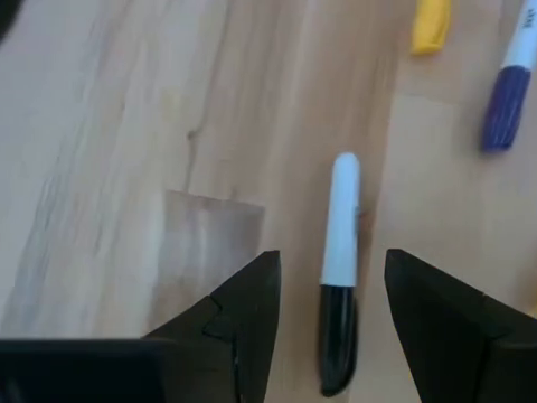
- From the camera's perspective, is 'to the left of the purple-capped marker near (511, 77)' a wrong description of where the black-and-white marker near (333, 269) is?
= no
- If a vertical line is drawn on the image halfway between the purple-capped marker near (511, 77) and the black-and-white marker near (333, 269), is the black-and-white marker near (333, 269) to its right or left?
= left
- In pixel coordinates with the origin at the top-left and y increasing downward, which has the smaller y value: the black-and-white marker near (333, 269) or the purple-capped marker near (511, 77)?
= the purple-capped marker
